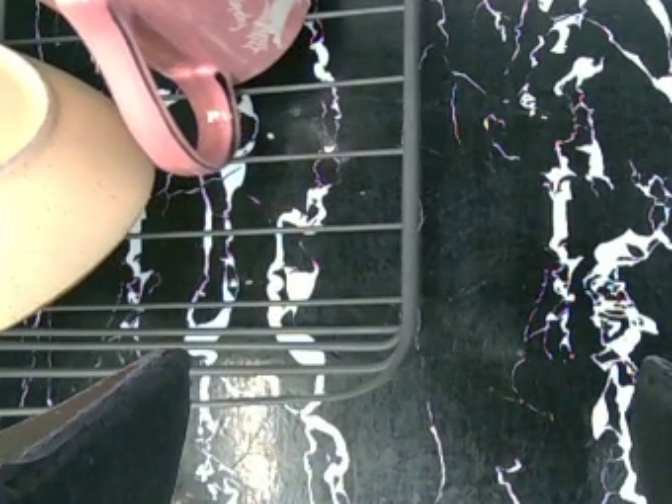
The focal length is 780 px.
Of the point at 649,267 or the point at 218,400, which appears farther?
the point at 218,400

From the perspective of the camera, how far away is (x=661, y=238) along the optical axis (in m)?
0.30

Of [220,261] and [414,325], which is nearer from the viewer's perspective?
[414,325]

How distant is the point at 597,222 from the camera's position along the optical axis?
31.1 centimetres

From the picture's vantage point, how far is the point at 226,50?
0.973ft

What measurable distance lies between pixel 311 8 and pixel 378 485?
0.692ft

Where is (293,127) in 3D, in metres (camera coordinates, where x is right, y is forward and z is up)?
(-0.018, 0.349, 0.055)

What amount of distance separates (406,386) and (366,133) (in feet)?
0.36

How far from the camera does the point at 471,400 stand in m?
0.32

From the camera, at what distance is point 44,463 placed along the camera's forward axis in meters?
0.10

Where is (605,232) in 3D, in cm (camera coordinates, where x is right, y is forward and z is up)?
(11.1, 30.9, 0.8)

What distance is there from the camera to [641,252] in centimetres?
30.5

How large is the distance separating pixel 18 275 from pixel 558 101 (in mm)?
216

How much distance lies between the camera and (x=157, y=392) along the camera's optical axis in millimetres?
135

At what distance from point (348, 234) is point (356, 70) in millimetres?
73

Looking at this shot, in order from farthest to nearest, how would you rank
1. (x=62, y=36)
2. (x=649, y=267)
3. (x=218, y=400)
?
(x=62, y=36)
(x=218, y=400)
(x=649, y=267)

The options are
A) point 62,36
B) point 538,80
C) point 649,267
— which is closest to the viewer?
point 649,267

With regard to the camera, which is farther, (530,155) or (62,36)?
(62,36)

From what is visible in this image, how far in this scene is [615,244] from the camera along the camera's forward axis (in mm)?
308

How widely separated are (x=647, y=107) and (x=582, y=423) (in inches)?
5.23

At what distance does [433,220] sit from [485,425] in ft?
0.29

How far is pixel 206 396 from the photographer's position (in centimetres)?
34.7

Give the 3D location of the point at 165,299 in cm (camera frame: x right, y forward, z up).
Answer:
(-7.6, 35.7, -2.2)
